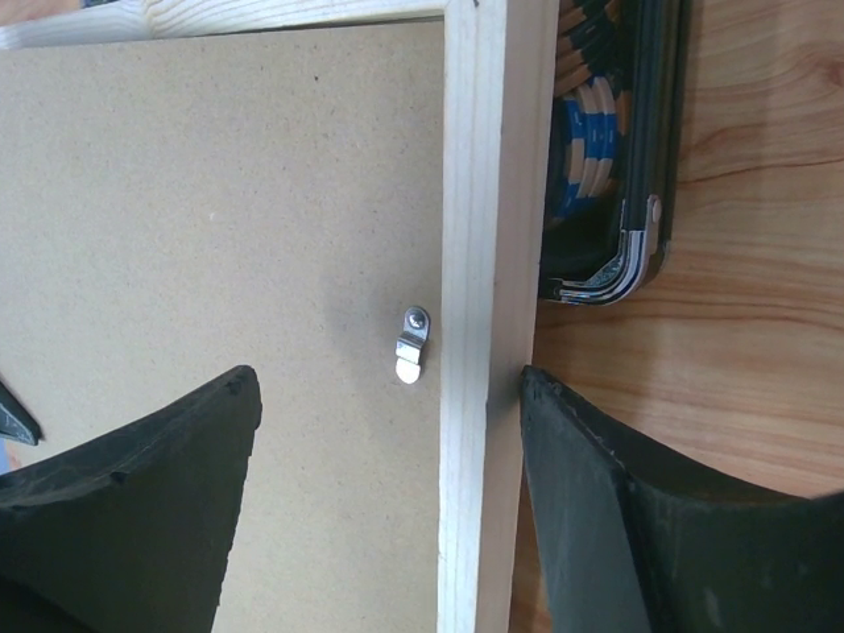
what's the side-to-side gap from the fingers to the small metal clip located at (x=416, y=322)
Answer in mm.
right: 9 millimetres
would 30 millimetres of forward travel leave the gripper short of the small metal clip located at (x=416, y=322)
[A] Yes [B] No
[B]
